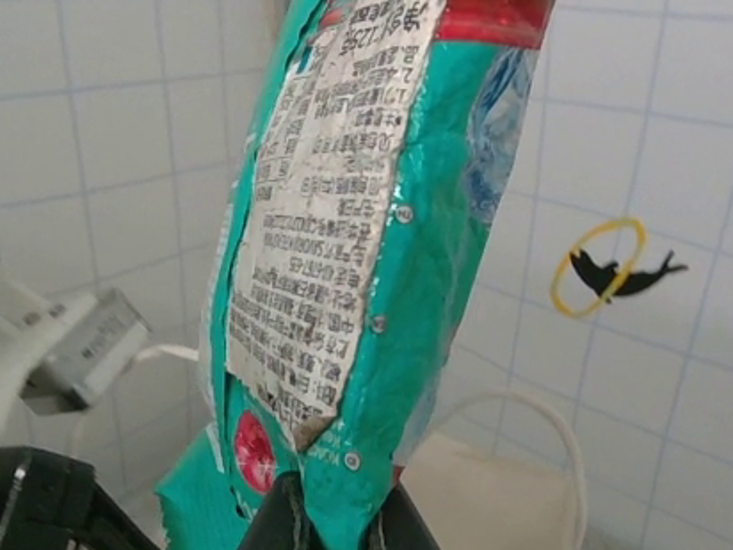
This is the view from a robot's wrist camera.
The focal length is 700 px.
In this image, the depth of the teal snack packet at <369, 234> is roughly 8.0 cm.
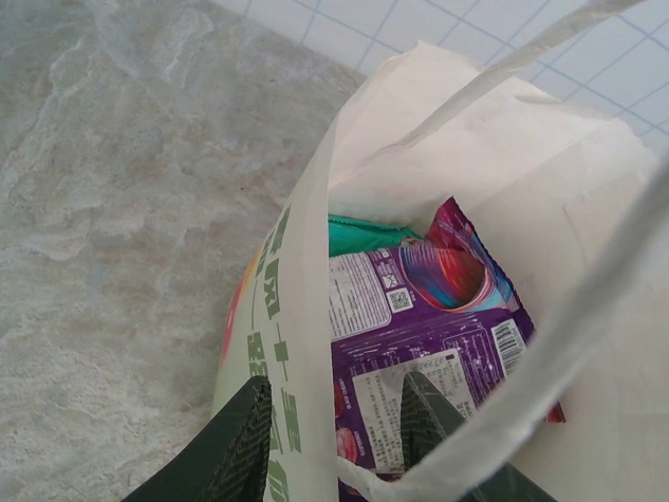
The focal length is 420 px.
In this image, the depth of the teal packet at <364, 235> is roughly 28.0 cm.
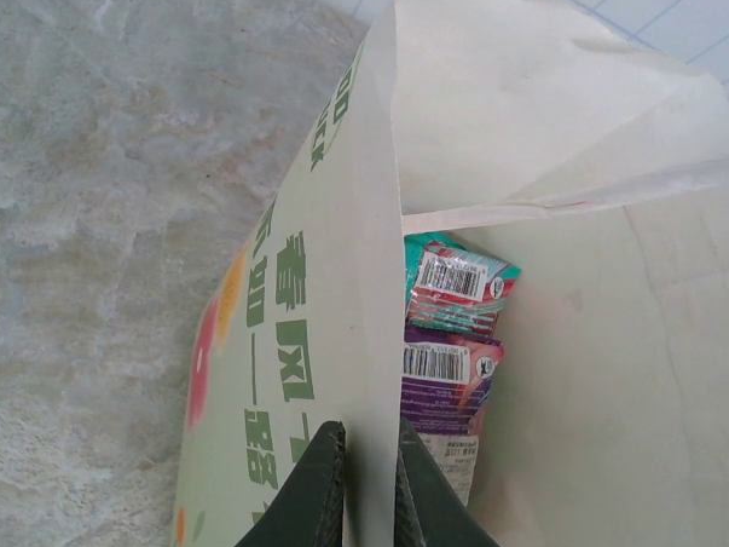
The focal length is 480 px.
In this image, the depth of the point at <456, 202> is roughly 24.0 cm.
